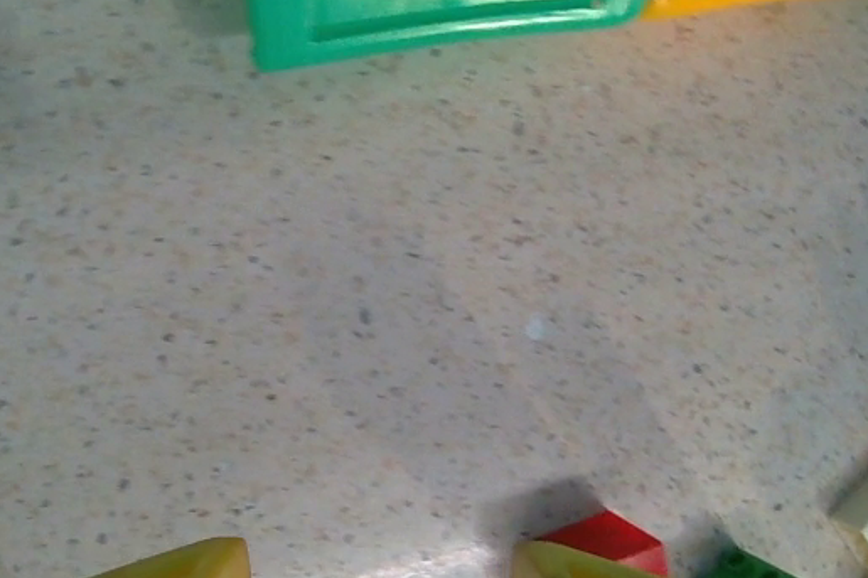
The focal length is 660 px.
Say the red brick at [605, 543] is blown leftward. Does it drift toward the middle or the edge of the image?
the middle
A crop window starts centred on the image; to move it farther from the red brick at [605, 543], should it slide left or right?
left
